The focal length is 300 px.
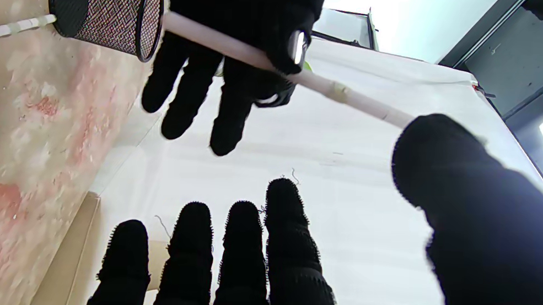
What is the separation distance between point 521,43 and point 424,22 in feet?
2.256

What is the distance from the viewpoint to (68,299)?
1.370 ft

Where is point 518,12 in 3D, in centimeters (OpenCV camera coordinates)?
(172.4, -97.9, 231.5)

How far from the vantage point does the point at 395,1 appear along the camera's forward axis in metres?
2.133

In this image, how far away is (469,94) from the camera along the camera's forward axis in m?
1.243

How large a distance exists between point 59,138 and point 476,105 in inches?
52.29

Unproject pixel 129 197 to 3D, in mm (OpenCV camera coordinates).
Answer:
(-280, 88, 564)

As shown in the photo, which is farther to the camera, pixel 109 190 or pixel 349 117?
pixel 349 117

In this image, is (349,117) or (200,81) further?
(349,117)

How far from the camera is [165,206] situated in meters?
0.582

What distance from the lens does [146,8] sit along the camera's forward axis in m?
0.313

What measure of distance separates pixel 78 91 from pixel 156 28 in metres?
0.151

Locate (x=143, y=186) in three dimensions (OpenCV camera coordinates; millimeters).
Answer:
(-263, 70, 591)

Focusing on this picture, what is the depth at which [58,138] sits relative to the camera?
378mm

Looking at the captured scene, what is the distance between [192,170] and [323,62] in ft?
2.164

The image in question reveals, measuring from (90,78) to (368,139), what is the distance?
0.761m

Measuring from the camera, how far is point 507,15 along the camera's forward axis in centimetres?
235.8

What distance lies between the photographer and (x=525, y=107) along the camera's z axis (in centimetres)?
219.6

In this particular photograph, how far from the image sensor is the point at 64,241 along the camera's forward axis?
470 millimetres

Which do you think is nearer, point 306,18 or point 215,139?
point 306,18

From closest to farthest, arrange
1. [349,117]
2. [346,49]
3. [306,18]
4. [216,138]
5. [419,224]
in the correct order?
[306,18]
[216,138]
[419,224]
[349,117]
[346,49]

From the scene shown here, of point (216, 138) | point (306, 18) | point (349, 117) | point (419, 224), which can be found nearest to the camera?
point (306, 18)

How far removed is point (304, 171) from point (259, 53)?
612mm
